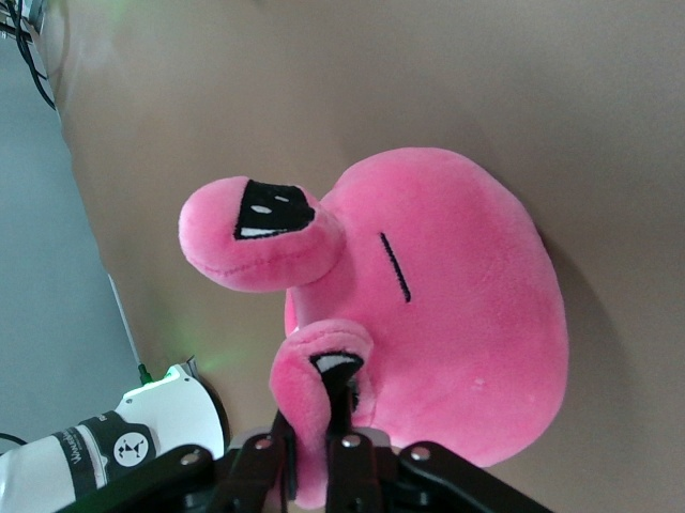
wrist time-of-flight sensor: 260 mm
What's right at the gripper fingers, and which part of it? One of the pink plush's stubby eye-like stalks is between the black gripper fingers.
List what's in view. A pink plush toy, a black gripper, a white robot arm part with a dark band and round logo, some dark cables, and a plain beige surface beside a grey-blue one.
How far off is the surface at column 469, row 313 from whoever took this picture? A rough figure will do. I'd say 16 cm.
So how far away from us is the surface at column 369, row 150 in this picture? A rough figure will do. About 34 cm from the camera.
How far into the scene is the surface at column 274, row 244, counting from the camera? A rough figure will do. Somewhere near 14 cm.
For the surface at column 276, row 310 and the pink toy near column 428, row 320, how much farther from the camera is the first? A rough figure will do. That's about 29 cm.
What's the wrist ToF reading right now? 260 mm
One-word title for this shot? Plush
